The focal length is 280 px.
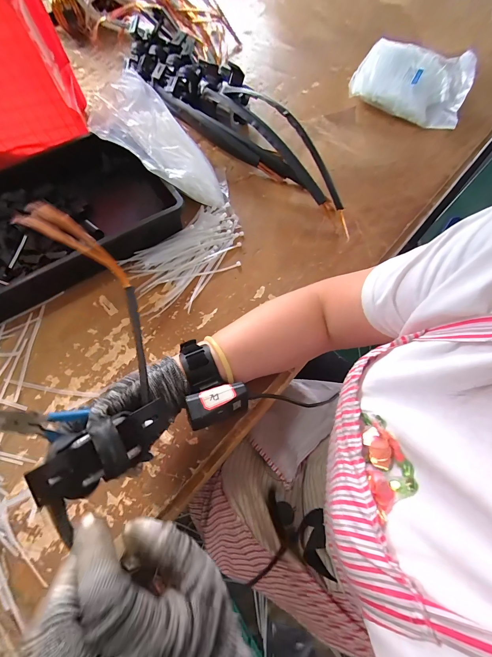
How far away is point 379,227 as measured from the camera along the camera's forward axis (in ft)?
1.595

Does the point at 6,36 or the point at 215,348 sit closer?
the point at 215,348

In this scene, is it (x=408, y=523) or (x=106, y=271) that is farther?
(x=106, y=271)

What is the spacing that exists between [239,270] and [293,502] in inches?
15.19

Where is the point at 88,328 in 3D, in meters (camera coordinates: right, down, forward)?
(-0.237, 0.000, 0.420)

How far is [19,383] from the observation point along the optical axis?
389 mm

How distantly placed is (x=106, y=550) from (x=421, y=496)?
0.192 m

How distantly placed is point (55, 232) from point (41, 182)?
0.382 m

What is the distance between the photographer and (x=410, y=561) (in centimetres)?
16.8

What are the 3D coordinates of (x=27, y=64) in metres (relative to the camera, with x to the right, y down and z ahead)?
(-0.332, -0.402, 0.425)

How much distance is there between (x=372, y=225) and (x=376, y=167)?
0.451ft

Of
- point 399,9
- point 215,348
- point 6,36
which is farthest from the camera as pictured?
point 399,9

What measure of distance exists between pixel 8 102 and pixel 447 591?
77.9cm

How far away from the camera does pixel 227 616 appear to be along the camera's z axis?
174 mm

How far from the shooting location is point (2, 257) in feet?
1.402

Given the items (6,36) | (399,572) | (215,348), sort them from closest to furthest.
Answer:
1. (399,572)
2. (215,348)
3. (6,36)

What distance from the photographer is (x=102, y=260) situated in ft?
0.866

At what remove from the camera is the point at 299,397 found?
48.4 cm

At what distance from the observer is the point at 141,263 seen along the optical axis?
455mm

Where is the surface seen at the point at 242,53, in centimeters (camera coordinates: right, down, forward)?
(-0.9, -69.3, 70.4)

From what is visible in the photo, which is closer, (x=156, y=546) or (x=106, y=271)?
(x=156, y=546)

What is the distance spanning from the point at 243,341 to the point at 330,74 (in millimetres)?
692

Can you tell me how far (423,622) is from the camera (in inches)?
5.92
